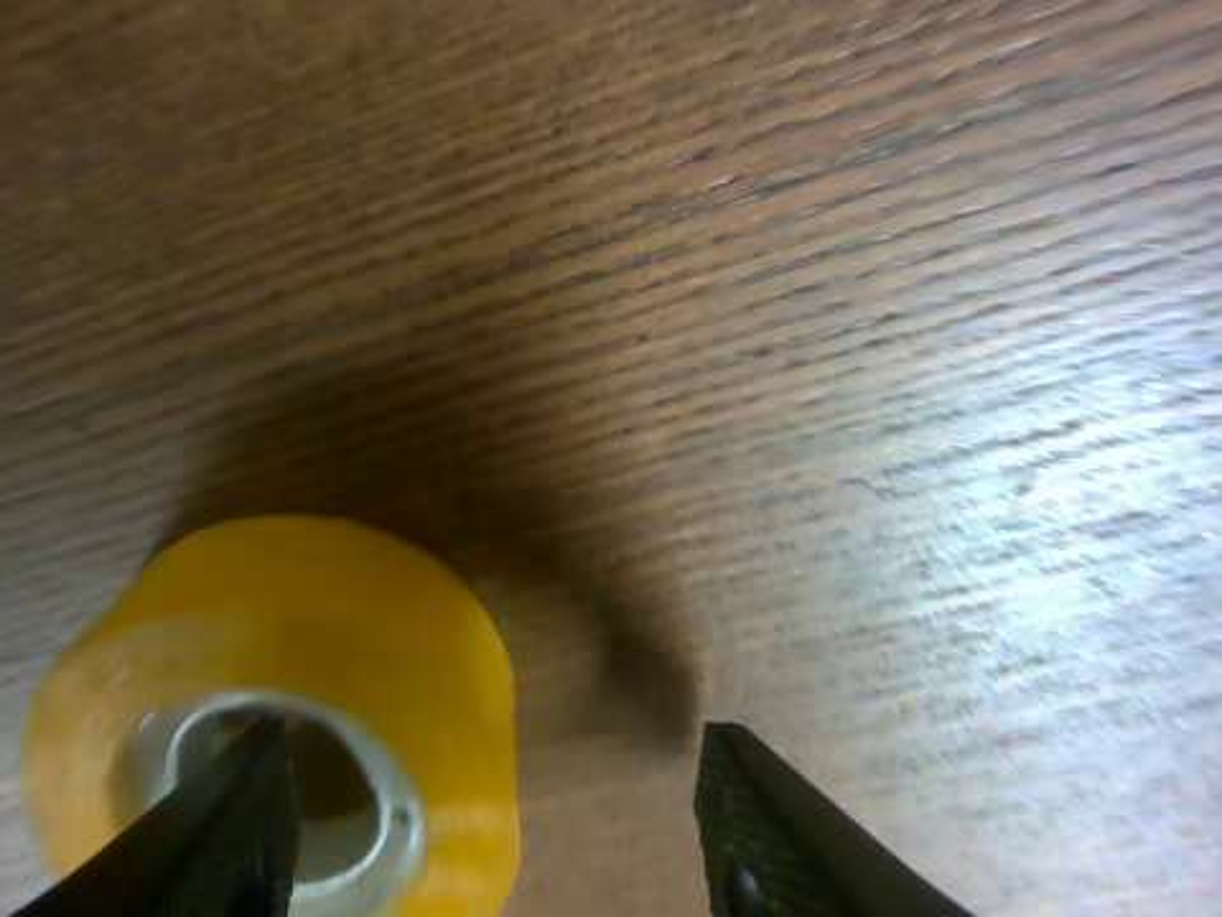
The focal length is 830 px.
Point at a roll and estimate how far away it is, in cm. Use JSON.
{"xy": [306, 701], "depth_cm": 7.9}
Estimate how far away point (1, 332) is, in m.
0.087
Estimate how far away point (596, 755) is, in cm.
10.4
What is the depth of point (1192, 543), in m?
0.089
